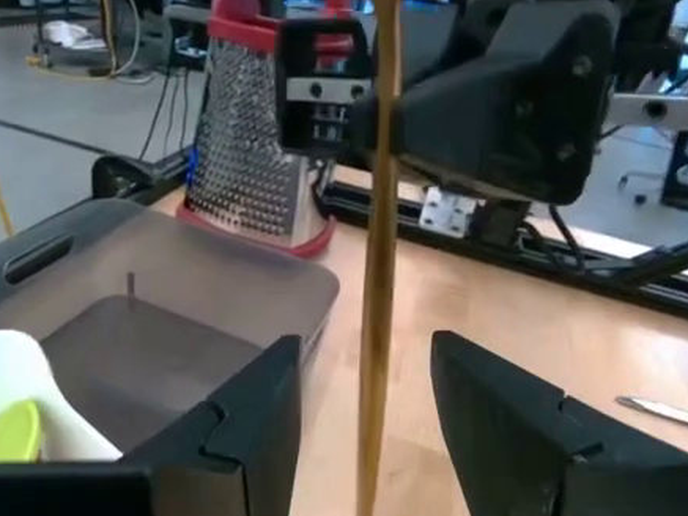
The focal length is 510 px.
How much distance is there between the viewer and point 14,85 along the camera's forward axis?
3.514 meters

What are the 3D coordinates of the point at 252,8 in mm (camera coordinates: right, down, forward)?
(-79, -215, 435)

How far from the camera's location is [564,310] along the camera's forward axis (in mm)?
511

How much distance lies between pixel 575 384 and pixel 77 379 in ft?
1.215

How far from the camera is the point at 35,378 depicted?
242 mm

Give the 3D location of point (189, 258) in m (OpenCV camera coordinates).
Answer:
(-0.113, 0.001, 0.368)

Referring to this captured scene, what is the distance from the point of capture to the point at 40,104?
3.269 meters

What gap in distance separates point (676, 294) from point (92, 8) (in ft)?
18.119

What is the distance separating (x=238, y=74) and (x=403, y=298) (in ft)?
0.812

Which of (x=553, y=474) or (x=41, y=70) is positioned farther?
(x=41, y=70)

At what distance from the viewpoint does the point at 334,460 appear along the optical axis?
310 mm

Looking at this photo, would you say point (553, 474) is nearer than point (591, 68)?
Yes

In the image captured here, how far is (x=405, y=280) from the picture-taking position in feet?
1.660

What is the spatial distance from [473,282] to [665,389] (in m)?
0.184

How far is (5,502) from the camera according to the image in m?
0.034

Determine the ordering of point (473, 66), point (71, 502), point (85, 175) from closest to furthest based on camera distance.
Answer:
point (71, 502), point (473, 66), point (85, 175)

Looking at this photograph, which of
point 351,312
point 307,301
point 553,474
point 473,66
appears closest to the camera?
point 553,474

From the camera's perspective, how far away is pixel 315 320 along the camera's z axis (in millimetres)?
346

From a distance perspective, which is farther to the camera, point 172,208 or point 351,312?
point 172,208

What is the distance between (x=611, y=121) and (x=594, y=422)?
136 mm

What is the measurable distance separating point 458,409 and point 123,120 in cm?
366.4

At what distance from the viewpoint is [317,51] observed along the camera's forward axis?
22.3cm

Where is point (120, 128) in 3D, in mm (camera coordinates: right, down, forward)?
(-1428, -829, 3179)
